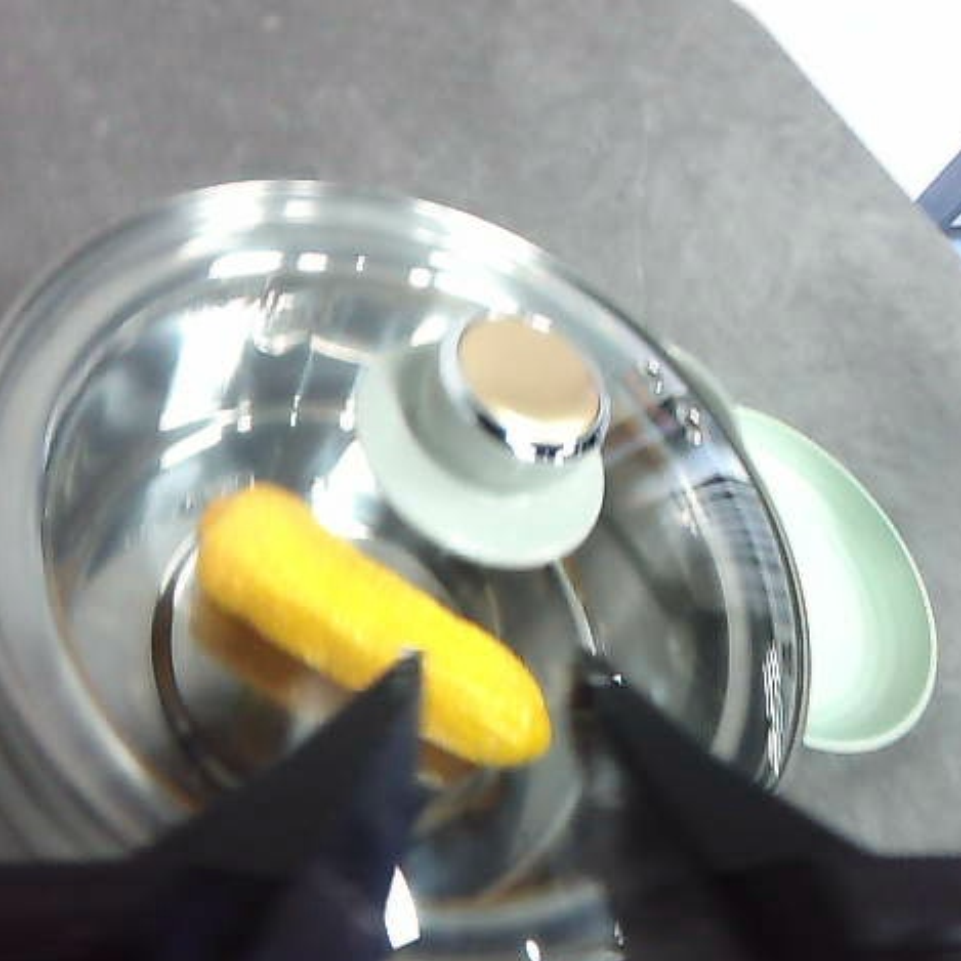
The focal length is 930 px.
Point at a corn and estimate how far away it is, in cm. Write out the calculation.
Pixel: (363, 621)
Endpoints: (203, 515), (541, 753)
Apparent span = √((541 - 203)² + (753 - 515)²) = 413 px
Physical span ≈ 13.4 cm
Depth = focal length × physical span / apparent span = 930 × 13.4 / 413 = 30.2 cm
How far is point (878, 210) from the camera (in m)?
0.833
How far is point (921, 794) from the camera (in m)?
0.469
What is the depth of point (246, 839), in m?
0.082
